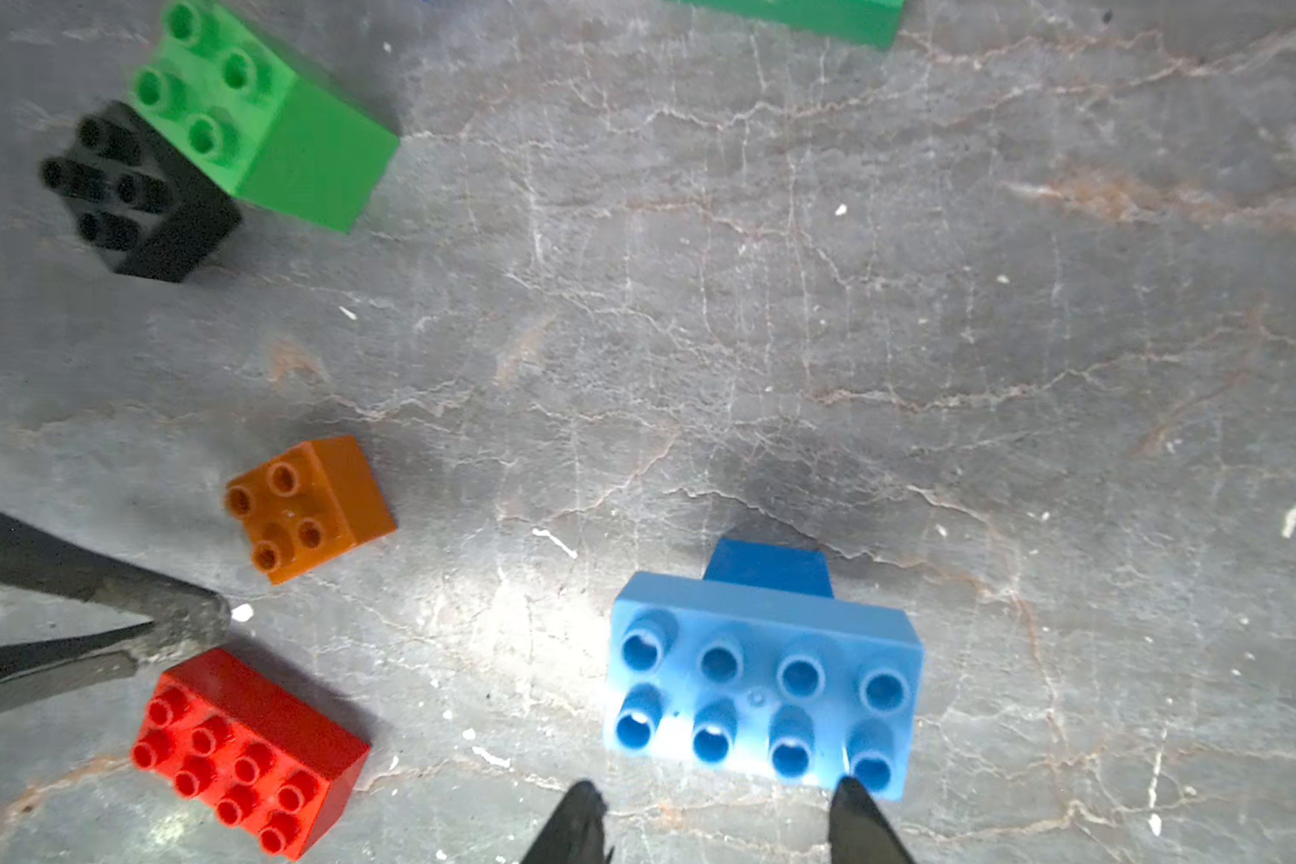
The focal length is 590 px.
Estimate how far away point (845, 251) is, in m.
0.162
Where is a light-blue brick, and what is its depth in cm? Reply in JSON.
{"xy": [760, 684], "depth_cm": 11.9}
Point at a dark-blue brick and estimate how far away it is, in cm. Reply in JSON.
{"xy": [768, 568], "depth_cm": 15.8}
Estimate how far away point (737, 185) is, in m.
0.163
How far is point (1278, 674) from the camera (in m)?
0.163
